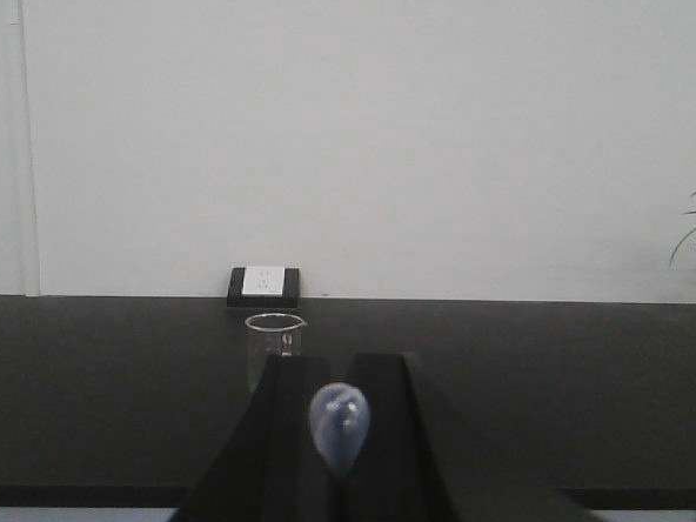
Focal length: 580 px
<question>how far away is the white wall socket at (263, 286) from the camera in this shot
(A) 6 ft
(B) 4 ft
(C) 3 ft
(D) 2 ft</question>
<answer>(B) 4 ft</answer>
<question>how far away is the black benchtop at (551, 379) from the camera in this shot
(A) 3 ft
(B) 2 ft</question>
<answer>(A) 3 ft</answer>
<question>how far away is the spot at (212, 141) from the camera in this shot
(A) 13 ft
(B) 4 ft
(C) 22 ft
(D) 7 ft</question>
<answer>(B) 4 ft</answer>
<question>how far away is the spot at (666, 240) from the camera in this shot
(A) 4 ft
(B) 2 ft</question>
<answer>(A) 4 ft</answer>
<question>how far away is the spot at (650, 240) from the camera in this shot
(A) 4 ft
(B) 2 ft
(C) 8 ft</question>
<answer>(A) 4 ft</answer>
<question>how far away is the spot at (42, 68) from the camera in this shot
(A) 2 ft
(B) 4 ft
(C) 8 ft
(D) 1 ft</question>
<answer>(B) 4 ft</answer>
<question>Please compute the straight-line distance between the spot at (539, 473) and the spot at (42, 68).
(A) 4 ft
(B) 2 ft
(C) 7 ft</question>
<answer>(A) 4 ft</answer>
